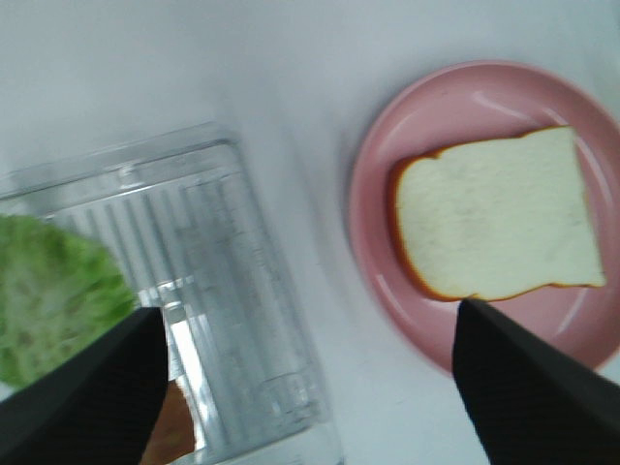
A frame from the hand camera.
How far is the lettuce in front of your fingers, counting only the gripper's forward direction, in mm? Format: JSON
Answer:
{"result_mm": 135}
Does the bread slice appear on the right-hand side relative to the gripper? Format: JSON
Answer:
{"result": true}
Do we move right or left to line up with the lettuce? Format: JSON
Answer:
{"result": "left"}
